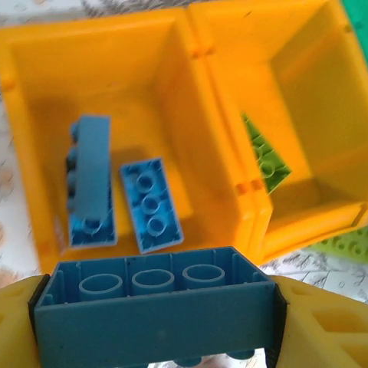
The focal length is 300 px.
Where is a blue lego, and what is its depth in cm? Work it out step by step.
Position in the image: (152, 307)
Edge pixels: (33, 307), (286, 307)
Size in the image = 286 - 33 = 253 px
True size ~ 6.5 cm
Depth = focal length * true size / size in the image = 300 * 6.5 / 253 = 7.7 cm
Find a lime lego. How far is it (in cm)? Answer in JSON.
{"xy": [265, 157], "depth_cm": 24.1}
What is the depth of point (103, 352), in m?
0.07
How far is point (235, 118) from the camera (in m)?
0.18
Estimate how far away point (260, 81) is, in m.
0.28
